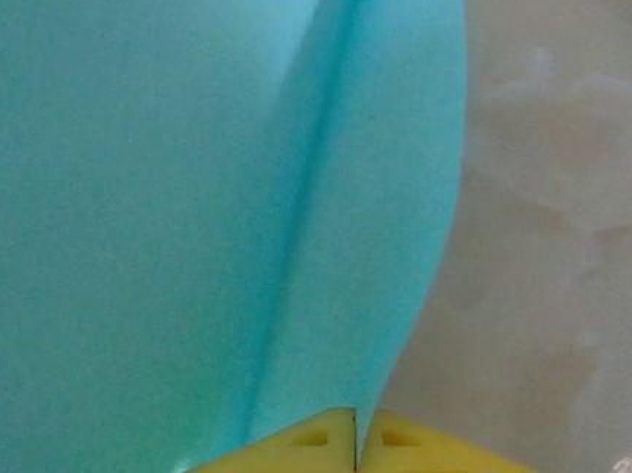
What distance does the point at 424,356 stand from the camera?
0.336 ft

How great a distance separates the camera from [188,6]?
10.3 cm

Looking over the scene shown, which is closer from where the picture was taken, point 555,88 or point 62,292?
point 555,88

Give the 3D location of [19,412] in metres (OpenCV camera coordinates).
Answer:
(-0.059, 0.035, 0.120)

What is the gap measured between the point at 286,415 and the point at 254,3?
0.246 ft

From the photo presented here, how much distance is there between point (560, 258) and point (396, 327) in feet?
0.10

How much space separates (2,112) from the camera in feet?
0.37

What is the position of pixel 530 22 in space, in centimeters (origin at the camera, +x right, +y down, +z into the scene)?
(3.6, -3.6, 9.3)

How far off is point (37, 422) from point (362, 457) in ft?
0.25

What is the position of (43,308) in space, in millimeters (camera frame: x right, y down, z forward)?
(-53, 14, 116)

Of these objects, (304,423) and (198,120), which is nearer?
(304,423)

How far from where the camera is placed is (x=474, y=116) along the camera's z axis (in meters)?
0.10

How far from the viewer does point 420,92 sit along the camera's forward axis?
0.10 meters

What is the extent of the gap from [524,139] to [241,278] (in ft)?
0.19

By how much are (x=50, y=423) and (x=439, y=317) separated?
0.263ft

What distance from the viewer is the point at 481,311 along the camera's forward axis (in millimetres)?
99

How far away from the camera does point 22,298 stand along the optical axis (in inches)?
4.58

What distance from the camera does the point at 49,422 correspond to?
0.12m

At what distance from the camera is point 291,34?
0.10m

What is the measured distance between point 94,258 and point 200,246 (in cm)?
2.1
